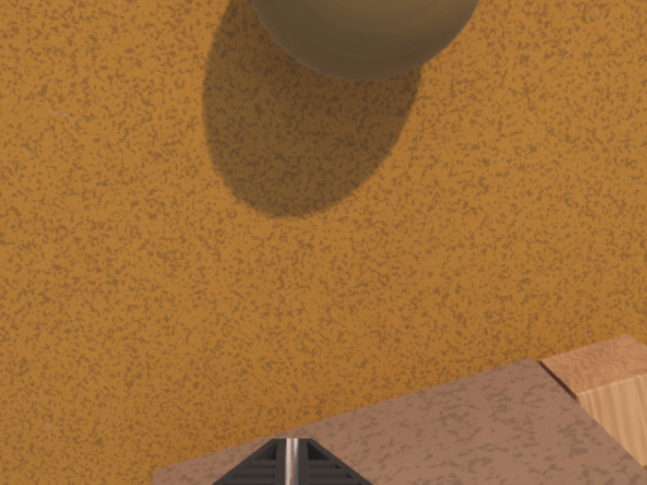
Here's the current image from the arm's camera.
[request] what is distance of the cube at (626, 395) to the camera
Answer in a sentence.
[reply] The depth is 8.8in.
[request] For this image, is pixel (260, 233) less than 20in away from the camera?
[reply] Yes.
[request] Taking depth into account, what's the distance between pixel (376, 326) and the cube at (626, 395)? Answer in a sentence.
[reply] It comes to 3.3in.
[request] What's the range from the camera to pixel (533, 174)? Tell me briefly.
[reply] Close to 9.5in.
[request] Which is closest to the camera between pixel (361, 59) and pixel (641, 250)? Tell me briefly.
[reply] Pixel (361, 59), it seems.
